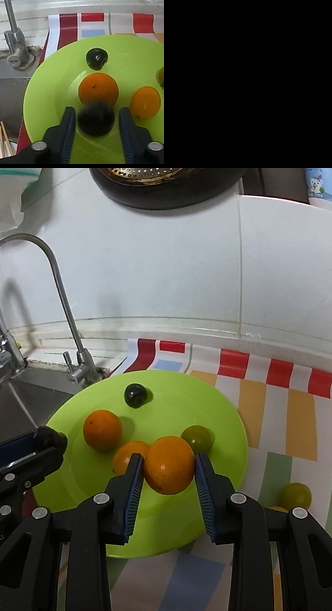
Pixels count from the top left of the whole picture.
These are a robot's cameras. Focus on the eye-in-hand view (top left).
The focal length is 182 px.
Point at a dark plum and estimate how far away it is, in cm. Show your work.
Pixel: (96, 58)
Edge pixels: (89, 67), (102, 48)
Apparent size = sqrt((102 - 89)^2 + (67 - 48)^2) = 23 px
True size: about 2.9 cm
Depth = focal length * true size / apparent size = 182 * 2.9 / 23 = 22.9 cm
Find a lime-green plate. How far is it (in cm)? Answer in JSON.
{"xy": [46, 78], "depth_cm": 21.1}
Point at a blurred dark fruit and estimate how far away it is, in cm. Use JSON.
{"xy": [96, 119], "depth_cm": 11.7}
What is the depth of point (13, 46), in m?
0.25
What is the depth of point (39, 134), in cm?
15.5
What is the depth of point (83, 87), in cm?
18.2
